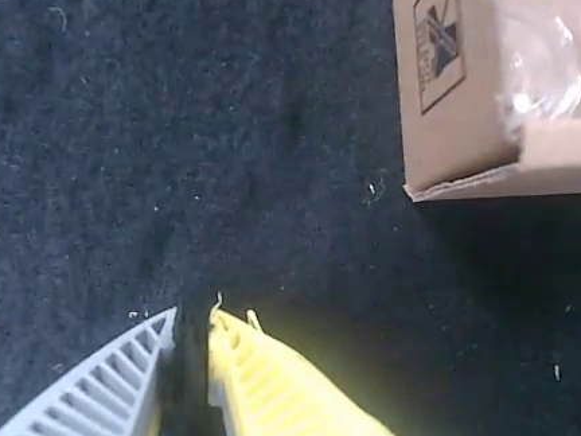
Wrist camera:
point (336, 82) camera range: 0.17 m
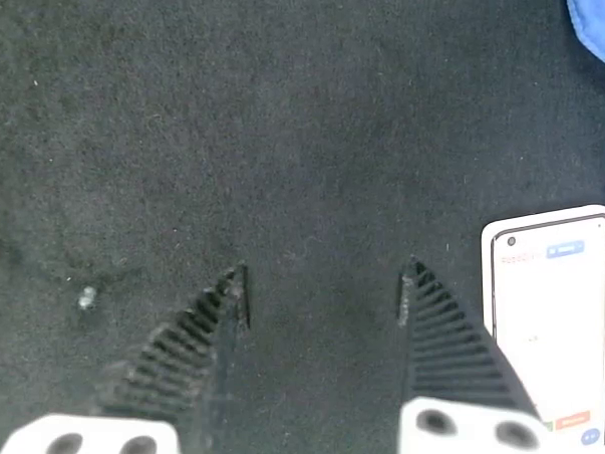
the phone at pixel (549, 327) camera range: 0.25 m
